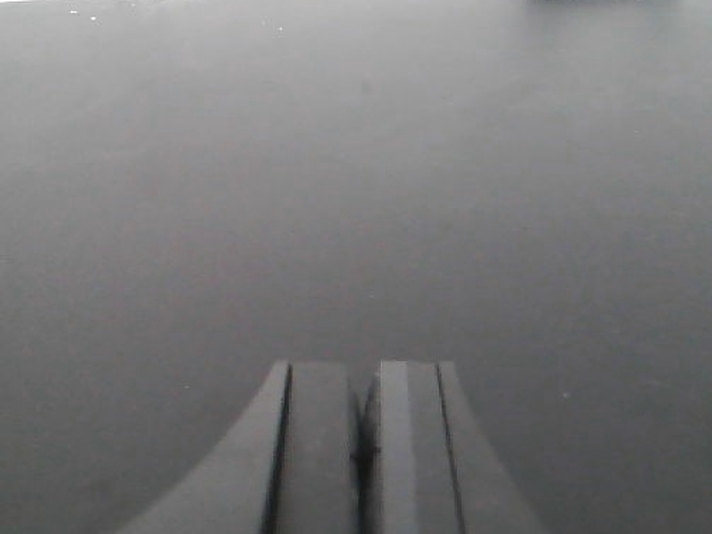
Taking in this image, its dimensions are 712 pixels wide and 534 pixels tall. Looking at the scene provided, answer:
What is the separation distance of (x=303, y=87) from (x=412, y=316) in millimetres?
305

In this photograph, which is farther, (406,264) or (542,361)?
(406,264)

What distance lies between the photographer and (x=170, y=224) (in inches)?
16.15

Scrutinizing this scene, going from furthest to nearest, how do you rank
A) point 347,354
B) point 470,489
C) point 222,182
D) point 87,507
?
point 222,182 → point 347,354 → point 87,507 → point 470,489

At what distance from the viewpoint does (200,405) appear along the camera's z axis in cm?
28.6

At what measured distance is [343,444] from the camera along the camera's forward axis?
0.316 feet

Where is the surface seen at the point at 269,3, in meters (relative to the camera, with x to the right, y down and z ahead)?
(-0.099, -0.303, 0.795)

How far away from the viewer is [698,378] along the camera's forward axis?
28.8 cm

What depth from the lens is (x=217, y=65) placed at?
0.62 meters

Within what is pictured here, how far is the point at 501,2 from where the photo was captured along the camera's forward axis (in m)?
0.72

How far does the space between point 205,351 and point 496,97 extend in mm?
316

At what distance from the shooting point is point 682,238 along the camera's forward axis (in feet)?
1.19

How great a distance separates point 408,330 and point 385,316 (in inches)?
0.59

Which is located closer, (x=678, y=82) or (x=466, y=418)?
(x=466, y=418)

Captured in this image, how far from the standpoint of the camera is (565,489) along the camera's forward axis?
0.24 meters

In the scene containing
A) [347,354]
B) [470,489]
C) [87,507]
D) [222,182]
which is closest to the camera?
[470,489]

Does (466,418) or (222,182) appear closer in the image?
(466,418)

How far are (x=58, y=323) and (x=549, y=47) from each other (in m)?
0.46

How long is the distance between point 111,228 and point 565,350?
10.27 inches

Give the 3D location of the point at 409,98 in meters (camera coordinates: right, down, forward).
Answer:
(0.041, -0.130, 0.532)

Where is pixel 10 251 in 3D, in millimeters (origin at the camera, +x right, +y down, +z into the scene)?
(-192, -9, 396)

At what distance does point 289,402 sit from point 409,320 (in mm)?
222

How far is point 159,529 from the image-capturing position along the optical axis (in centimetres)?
7.6
